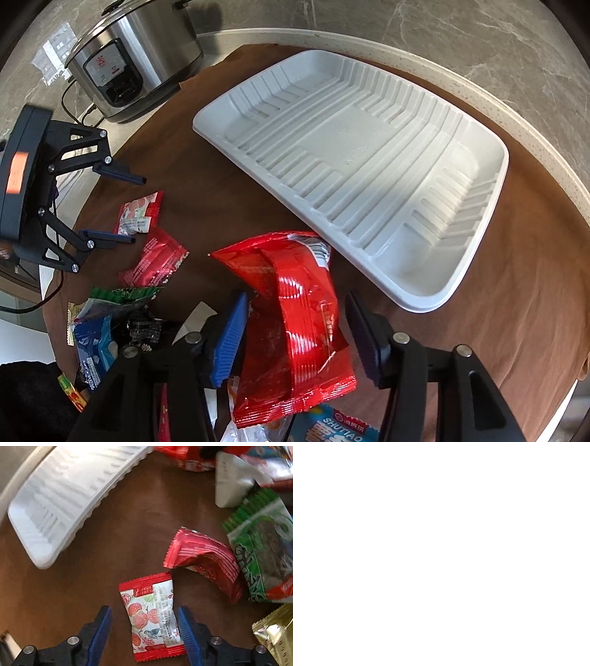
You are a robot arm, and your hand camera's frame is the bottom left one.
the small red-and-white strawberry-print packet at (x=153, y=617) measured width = 36 mm
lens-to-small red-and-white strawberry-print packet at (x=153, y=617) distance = 121 mm
